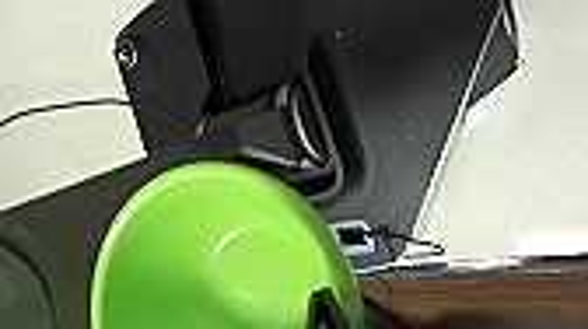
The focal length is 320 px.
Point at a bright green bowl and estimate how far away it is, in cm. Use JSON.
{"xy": [222, 253], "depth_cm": 19.1}
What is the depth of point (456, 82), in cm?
37.5
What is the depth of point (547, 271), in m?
0.66
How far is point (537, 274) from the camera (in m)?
0.67
